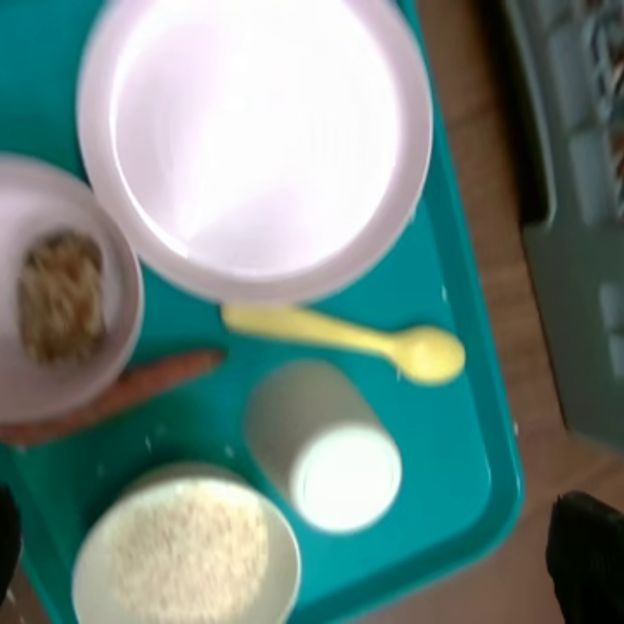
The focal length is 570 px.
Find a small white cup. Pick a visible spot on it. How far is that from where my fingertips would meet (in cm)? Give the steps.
Where the fingertips would meet: at (280, 512), depth ≈ 9.5 cm
Small white cup: at (325, 451), depth ≈ 26.3 cm
Forward = object depth - fingertip depth = 26.3 - 9.5 = 16.8 cm
Right of the fingertips ≈ 1.9 cm
Down from the fingertips ≈ 3.1 cm
Straight-line distance = sqrt(forward^2 + right^2 + down^2) = sqrt(16.8^2 + 1.9^2 + 3.1^2) = 17.2 cm
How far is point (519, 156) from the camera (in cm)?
35.1
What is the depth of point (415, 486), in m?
0.374
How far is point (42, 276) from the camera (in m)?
0.277
